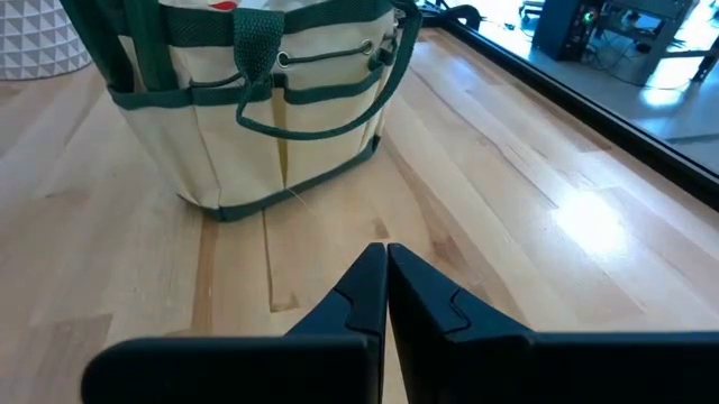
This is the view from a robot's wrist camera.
| far object point (433,260) vs point (685,60) | Point (685,60) |
| range delta point (576,33) minus point (465,269) | 2.741 m |
| depth to point (217,173) | 0.230 m |
| line length point (390,80) to point (465,269) | 0.136 m |
| far object point (64,90) vs point (390,80) | Point (64,90) |
